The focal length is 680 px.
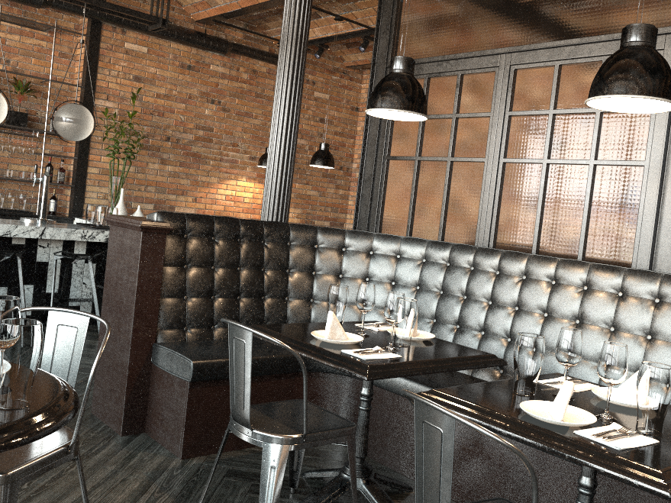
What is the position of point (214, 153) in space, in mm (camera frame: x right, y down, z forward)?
(-1596, -1287, 8924)

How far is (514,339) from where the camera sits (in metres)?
3.60

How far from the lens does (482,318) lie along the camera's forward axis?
378 cm

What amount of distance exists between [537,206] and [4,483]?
3.20m

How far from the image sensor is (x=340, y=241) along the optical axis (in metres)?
4.38

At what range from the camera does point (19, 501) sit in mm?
2804

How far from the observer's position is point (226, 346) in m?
3.74

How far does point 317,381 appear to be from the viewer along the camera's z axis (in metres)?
3.88

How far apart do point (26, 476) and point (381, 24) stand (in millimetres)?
4241

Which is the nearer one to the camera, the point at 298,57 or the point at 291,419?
the point at 291,419

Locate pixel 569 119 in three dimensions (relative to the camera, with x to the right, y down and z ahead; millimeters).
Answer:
(1397, -790, 3999)

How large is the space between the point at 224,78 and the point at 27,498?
22.6ft

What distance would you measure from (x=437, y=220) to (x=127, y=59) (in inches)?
198

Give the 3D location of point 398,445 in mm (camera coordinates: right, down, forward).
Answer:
(328, 1014, 3559)

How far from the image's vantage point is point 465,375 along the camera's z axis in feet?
12.1

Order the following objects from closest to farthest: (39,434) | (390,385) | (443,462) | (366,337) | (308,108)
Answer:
(39,434) < (443,462) < (366,337) < (390,385) < (308,108)

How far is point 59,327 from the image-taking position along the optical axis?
2.50 m

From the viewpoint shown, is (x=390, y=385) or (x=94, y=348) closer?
(x=390, y=385)

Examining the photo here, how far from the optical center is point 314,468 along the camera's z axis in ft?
11.4

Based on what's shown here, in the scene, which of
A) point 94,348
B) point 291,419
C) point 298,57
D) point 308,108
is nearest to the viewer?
point 291,419

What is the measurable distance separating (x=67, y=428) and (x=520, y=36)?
3470 mm

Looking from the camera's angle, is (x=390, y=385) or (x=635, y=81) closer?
(x=635, y=81)

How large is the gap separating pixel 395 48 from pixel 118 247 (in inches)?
104
